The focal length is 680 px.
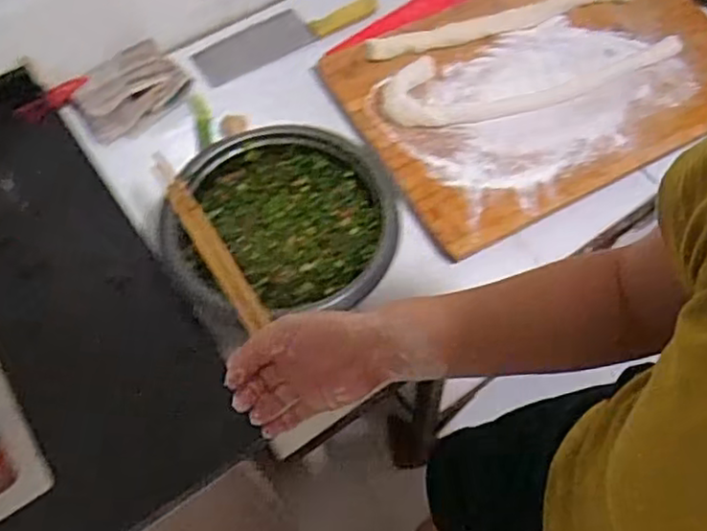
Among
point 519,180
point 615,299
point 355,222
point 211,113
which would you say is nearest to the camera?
point 615,299

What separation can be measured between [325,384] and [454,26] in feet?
2.133

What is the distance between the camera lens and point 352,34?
3.301 ft

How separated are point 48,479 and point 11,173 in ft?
1.463

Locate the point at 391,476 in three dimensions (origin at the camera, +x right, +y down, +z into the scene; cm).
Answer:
(8.0, 44.2, 144.4)

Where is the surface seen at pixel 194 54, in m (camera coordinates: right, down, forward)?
(-0.236, -0.315, 1.018)

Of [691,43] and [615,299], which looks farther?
[691,43]

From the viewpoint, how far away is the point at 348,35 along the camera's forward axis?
39.56 inches

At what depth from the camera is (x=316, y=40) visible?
3.343ft

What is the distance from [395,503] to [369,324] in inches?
41.01

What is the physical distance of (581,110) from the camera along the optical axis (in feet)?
3.007

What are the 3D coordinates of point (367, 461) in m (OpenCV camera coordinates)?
(0.030, 0.410, 1.445)

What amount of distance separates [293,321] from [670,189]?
266 millimetres

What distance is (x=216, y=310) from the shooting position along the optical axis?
28.37 inches

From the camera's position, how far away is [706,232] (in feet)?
1.029

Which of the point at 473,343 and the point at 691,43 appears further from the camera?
the point at 691,43

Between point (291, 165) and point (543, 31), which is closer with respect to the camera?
point (291, 165)

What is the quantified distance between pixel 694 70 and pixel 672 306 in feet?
2.007

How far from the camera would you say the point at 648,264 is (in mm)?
475

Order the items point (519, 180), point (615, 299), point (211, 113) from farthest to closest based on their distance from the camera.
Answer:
point (211, 113)
point (519, 180)
point (615, 299)

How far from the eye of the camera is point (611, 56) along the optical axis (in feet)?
3.165

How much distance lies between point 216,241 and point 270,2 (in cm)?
51.4

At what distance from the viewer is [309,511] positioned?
4.606 ft
